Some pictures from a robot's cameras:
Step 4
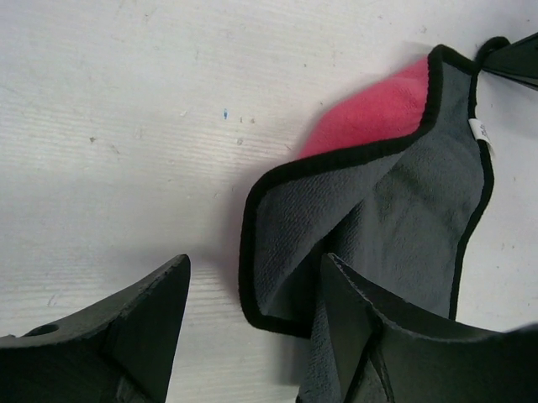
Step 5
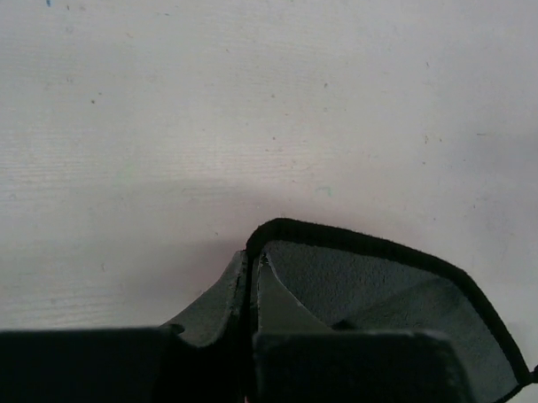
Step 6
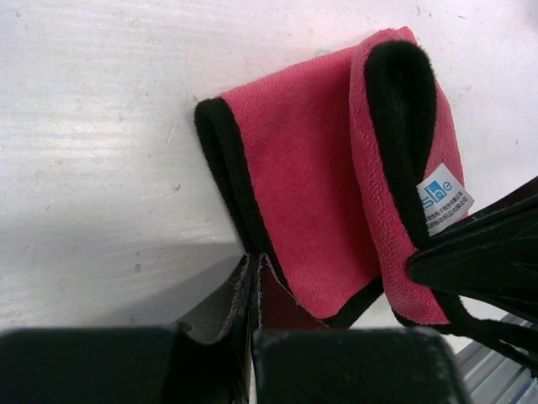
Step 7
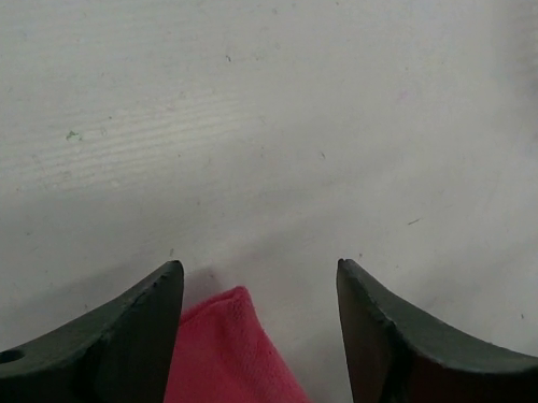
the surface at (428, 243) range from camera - 11 in
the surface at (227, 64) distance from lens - 9 in
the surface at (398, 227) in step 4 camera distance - 10 in
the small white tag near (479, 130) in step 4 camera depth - 11 in
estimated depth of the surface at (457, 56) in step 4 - 10 in
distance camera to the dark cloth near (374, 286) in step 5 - 8 in
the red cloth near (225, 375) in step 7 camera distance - 8 in
